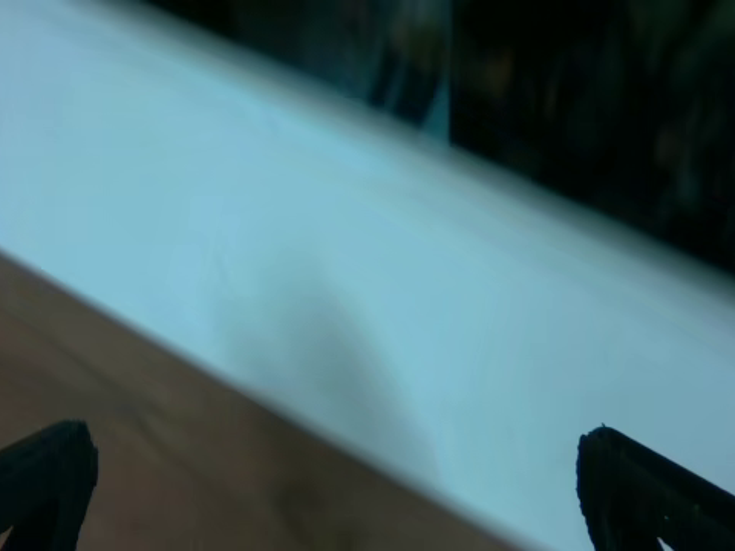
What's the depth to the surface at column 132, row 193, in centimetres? 53.2 cm
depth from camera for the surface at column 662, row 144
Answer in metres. 0.402 m
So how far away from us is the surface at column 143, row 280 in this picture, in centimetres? 59.5 cm
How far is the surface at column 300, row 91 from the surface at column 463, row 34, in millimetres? 149 mm
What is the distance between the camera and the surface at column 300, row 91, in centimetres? 45.3 cm
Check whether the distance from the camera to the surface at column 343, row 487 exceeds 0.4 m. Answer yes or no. yes
